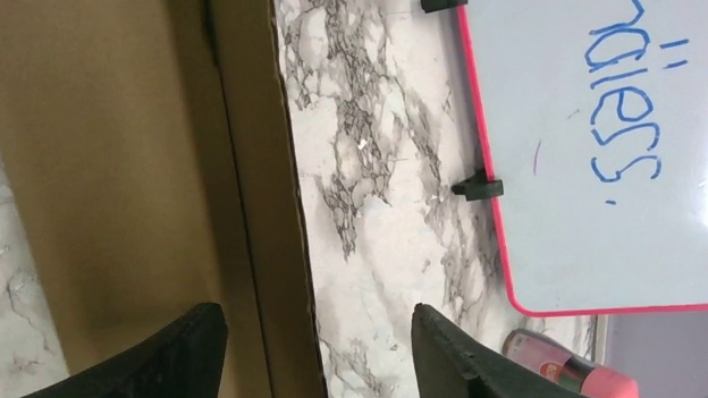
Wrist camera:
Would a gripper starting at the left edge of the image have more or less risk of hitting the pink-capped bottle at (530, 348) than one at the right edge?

less

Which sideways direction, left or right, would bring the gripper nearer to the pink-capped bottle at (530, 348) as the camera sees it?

right

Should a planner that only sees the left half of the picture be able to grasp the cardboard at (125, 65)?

yes

